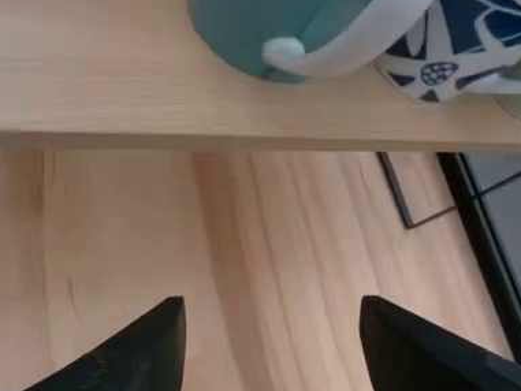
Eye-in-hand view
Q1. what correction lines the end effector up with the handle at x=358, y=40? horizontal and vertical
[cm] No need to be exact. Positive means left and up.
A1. (-3, 6)

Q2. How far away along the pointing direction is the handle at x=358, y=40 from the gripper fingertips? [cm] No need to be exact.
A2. 5

